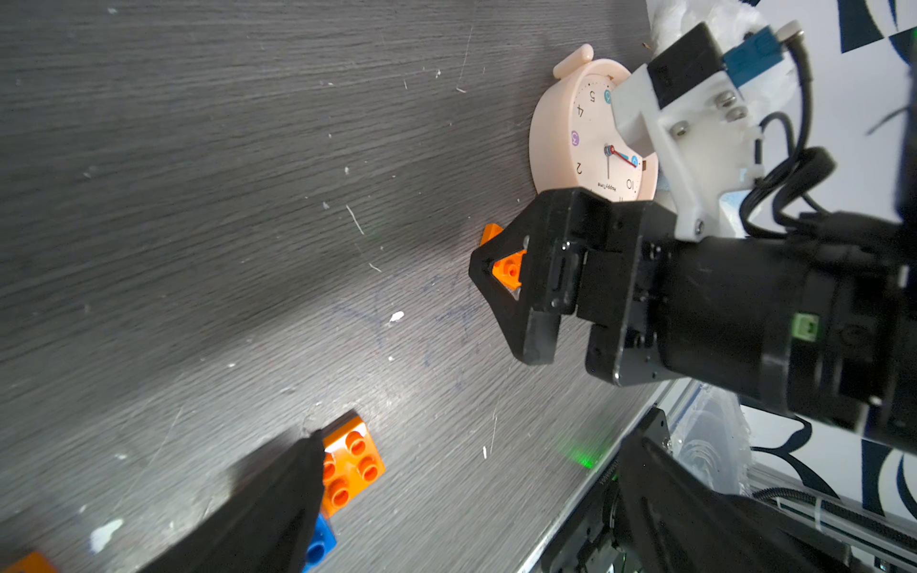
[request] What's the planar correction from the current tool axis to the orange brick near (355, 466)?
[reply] Left by 2.2 inches / down by 2.7 inches
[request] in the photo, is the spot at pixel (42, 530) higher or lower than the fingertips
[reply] Lower
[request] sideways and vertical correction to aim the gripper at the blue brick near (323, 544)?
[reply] Left by 2.4 inches / down by 2.7 inches
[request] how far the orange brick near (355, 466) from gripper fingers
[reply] About 3.9 inches
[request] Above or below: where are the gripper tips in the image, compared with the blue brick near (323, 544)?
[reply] Above
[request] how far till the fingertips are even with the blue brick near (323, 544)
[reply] About 0.4 inches
